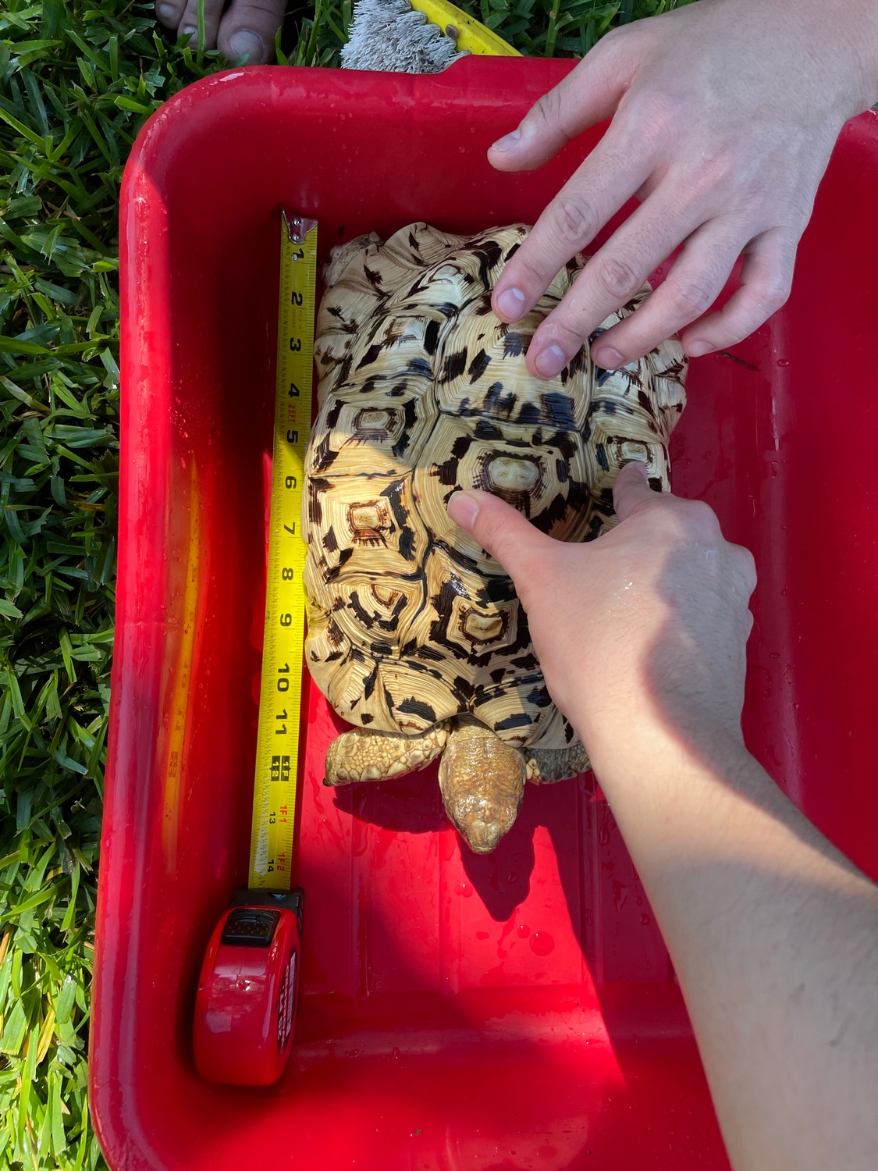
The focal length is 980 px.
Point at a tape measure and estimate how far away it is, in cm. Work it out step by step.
Location: (269, 904)
Edges: (246, 1080), (311, 219)
Size in the image = √((311 - 246)² + (1080 - 219)²) = 863 px
True size ≈ 47.6 cm
Depth = focal length × true size / size in the image = 980 × 47.6 / 863 = 54.1 cm
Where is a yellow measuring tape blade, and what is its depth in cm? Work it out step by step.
Location: (286, 567)
Edges: (271, 885), (300, 220)
Size in the image = √((300 - 271)² + (885 - 220)²) = 666 px
True size ≈ 37.9 cm
Depth = focal length × true size / size in the image = 980 × 37.9 / 666 = 55.8 cm
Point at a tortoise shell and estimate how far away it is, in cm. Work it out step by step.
Location: (433, 445)
Edges: (416, 733), (482, 234)
Size in the image = √((482 - 416)² + (733 - 234)²) = 503 px
True size ≈ 24.4 cm
Depth = focal length × true size / size in the image = 980 × 24.4 / 503 = 47.5 cm
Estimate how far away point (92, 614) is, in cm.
55.0
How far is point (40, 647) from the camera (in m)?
0.545
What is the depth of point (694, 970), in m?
0.310
